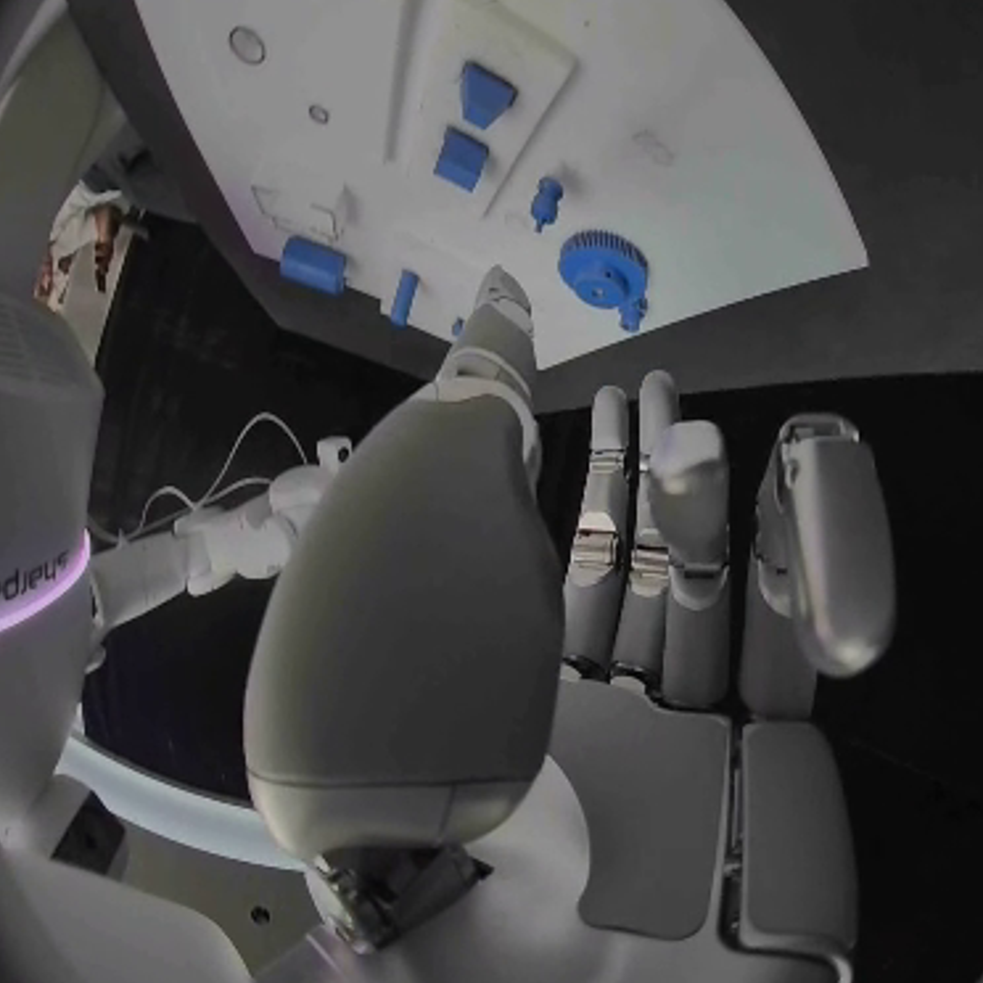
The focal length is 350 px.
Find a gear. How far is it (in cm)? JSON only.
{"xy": [598, 265], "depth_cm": 19.9}
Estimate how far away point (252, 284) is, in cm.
40.5
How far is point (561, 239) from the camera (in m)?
0.20
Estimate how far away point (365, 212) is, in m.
0.22
